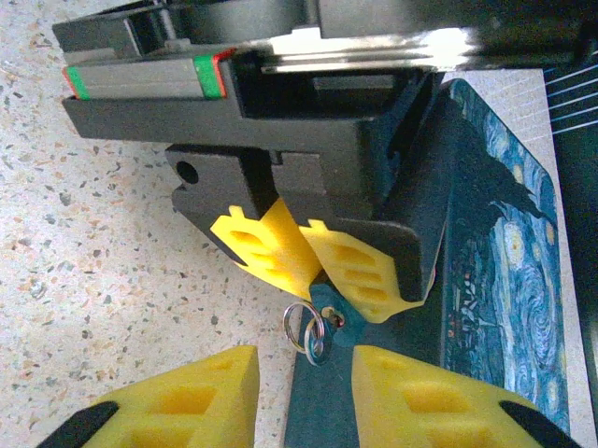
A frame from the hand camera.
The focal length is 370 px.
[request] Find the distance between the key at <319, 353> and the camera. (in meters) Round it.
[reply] 0.11
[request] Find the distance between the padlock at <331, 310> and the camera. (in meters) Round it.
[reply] 0.11
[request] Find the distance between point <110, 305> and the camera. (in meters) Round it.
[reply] 0.13
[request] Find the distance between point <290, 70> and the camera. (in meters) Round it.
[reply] 0.06
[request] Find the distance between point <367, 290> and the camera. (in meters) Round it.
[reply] 0.10
